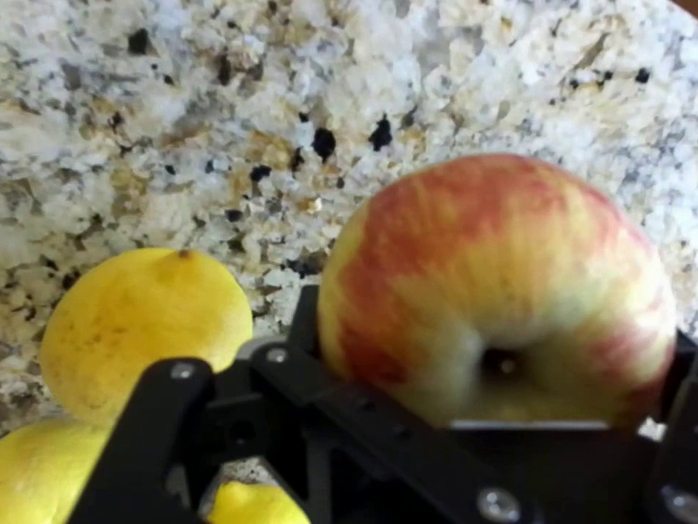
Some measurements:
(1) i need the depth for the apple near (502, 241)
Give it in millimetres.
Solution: 98 mm or so.
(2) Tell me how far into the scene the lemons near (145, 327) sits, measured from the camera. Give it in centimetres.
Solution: 16.1 cm, roughly.
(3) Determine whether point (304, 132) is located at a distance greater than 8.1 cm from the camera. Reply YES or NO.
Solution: YES.
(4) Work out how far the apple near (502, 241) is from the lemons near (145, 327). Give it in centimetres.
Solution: Estimated: 11.2 cm.
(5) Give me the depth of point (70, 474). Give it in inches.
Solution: Estimated at 7.6 in.
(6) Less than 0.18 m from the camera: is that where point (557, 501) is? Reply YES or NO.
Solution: YES.
